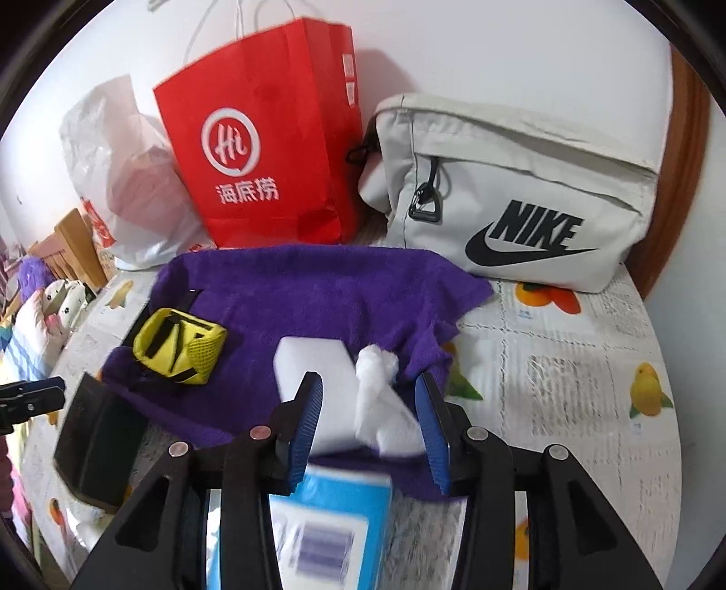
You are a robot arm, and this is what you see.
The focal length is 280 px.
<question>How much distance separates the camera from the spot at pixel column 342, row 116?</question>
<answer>0.248 meters</answer>
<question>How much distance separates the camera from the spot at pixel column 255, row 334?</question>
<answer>0.258 meters</answer>
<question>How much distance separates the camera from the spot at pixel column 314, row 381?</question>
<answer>0.106 meters</answer>
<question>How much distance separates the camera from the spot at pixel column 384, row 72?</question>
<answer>0.259 meters</answer>
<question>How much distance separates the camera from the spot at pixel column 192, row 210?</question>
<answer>0.350 meters</answer>
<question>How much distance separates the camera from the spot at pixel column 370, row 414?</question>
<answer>0.153 meters</answer>
